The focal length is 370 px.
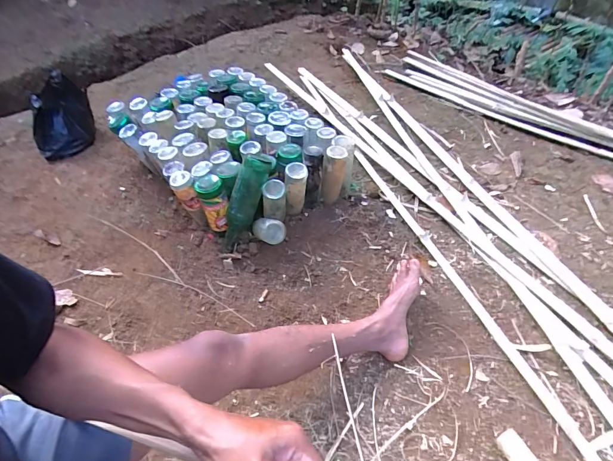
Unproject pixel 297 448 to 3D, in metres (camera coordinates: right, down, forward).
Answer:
(-0.008, 0.198, 0.335)

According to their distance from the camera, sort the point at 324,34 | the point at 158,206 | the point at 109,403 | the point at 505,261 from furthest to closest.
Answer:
the point at 324,34 > the point at 158,206 > the point at 505,261 > the point at 109,403

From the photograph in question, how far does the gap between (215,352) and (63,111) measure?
4.197 ft

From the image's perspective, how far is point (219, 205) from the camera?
3.188ft

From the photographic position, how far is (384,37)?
211.2 centimetres

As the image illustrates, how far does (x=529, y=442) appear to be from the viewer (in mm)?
740

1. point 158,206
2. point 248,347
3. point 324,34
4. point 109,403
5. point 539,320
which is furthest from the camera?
point 324,34

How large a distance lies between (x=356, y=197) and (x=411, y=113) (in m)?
0.548

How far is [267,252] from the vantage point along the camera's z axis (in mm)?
1021

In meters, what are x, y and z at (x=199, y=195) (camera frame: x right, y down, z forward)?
(-0.274, -0.089, 0.946)

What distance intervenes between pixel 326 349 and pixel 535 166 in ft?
3.447

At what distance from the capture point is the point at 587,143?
4.453 ft

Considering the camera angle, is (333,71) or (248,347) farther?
(333,71)

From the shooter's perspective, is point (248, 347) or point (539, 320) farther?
point (539, 320)

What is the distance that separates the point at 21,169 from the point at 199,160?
33.54 inches

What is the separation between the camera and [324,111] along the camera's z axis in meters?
1.458

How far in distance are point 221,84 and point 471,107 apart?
3.380 feet

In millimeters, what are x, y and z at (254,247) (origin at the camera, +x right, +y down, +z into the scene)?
(-143, 47, 1021)

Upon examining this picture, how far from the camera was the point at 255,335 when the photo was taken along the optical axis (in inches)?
27.99

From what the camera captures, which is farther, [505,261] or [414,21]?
[414,21]

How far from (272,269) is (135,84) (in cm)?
153.0

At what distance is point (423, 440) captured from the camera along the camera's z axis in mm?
739

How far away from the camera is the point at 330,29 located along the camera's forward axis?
225.2cm
